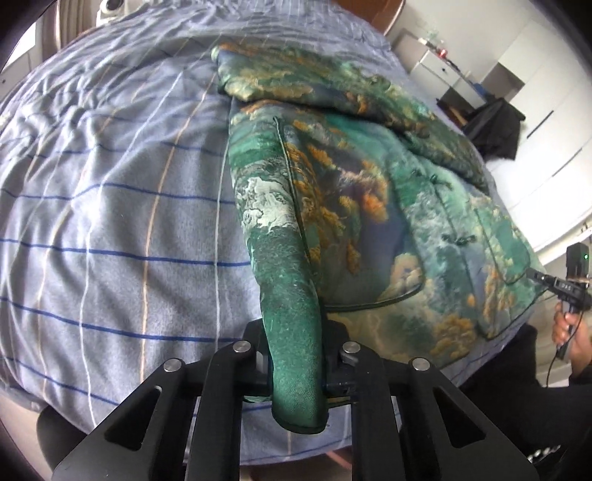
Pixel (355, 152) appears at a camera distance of 7.9 inches.
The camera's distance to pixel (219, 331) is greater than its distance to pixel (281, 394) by 1.2 inches.
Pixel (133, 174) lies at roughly 4.4 inches from the camera.
